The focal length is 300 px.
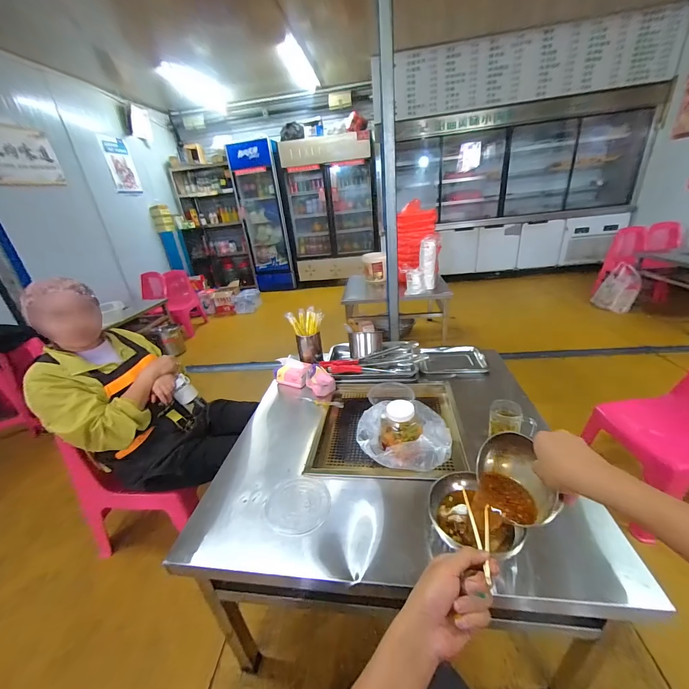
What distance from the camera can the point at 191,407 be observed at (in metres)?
1.14

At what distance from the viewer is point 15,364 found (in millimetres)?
1835

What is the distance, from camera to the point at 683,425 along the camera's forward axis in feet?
3.27

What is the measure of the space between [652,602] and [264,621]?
926 millimetres

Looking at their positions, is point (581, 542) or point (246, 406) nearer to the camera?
point (581, 542)

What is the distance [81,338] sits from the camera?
922 millimetres

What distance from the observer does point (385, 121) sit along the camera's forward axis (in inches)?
62.55

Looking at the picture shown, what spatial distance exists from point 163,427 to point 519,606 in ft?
3.52

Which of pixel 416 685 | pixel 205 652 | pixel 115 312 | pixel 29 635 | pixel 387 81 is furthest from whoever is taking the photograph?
pixel 115 312

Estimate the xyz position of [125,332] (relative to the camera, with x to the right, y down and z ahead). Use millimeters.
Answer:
(-802, -42, 1115)

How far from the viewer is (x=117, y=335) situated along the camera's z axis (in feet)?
3.51

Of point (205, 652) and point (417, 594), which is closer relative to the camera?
point (417, 594)

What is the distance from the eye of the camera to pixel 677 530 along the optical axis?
309 mm

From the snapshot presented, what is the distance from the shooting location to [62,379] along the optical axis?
2.969 feet

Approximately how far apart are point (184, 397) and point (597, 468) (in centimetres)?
115.6

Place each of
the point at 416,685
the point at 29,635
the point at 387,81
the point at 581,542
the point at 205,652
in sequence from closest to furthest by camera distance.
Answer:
the point at 416,685 < the point at 581,542 < the point at 205,652 < the point at 29,635 < the point at 387,81

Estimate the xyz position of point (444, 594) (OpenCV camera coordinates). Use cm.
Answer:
(11.9, 29.9, 36.4)

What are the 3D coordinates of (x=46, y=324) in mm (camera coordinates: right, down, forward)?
(-850, -57, 870)

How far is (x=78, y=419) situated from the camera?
0.86 metres

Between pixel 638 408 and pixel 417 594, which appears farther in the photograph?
pixel 638 408

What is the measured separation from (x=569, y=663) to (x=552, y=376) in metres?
1.35

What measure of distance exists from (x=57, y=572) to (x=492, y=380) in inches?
70.62

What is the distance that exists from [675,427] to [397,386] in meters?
0.94
